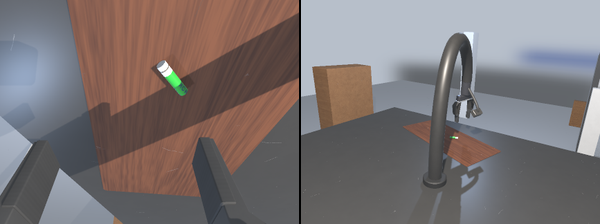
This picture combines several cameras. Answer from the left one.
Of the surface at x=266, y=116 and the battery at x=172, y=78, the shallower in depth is the battery at x=172, y=78.
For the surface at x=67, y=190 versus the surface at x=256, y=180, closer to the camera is the surface at x=256, y=180.
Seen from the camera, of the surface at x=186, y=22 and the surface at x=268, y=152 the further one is the surface at x=268, y=152.
